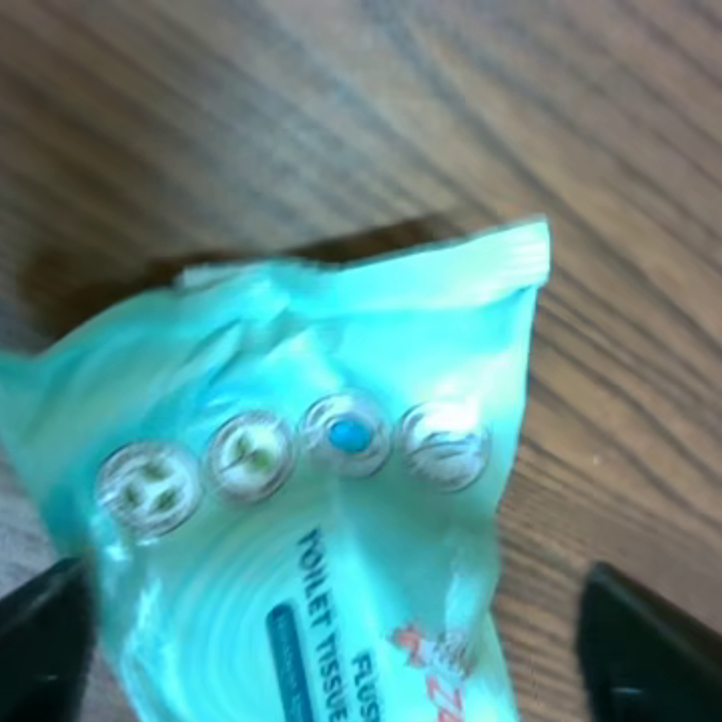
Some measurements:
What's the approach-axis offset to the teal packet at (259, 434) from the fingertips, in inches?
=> That'd be 0.3 in.
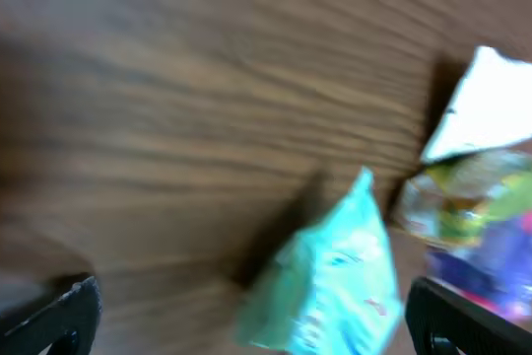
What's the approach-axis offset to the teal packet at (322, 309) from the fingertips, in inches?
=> That'd be 0.5 in.
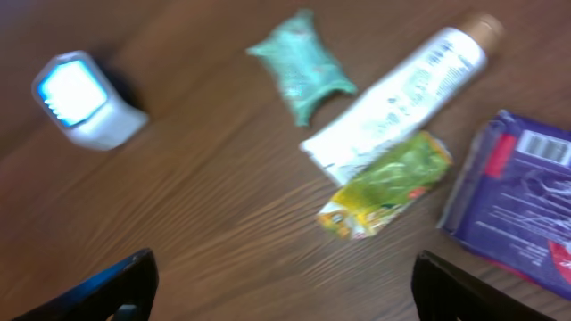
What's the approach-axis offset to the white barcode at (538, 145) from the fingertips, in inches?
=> That'd be 5.5 in.
